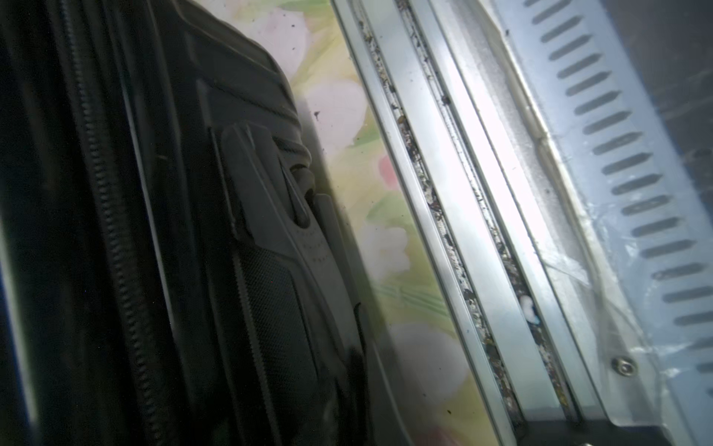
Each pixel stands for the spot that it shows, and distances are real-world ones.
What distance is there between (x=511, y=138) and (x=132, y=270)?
0.630 ft

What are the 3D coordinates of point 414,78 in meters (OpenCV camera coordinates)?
(0.045, -0.093, 0.179)

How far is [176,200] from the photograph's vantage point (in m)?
0.082

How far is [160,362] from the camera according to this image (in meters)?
0.070

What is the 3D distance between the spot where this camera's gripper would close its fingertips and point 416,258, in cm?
10.6

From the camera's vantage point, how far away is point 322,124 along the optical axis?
0.216 m

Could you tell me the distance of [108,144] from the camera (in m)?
0.075

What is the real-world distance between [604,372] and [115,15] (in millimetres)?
274

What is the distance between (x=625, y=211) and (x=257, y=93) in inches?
8.10

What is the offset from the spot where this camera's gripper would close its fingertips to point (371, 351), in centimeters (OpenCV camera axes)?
(0.7, -0.7, -0.8)

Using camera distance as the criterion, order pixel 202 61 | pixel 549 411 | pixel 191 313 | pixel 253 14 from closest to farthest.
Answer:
pixel 191 313 → pixel 202 61 → pixel 549 411 → pixel 253 14

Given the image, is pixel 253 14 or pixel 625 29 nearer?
pixel 625 29

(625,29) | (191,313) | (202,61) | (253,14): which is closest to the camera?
(191,313)

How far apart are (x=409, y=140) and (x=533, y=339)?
14.8 cm

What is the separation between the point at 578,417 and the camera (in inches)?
5.90

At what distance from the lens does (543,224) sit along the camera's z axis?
0.151 metres

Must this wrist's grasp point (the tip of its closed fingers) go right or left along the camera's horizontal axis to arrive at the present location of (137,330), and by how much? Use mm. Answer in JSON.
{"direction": "left", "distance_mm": 59}

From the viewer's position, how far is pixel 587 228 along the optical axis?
142mm

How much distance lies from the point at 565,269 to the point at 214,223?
18.7 cm

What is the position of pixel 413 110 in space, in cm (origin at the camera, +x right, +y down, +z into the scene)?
(4.5, -7.3, 18.1)

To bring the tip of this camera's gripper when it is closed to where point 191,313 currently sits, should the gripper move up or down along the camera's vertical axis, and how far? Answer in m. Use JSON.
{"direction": "up", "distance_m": 0.023}

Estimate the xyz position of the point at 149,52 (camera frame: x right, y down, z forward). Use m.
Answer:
(-0.072, -0.055, 0.089)

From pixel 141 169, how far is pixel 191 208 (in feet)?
0.056

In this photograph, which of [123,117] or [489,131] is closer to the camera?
[123,117]

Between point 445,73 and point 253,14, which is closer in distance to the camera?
point 445,73

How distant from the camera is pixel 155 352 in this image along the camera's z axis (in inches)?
2.75

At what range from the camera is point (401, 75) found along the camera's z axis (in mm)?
183
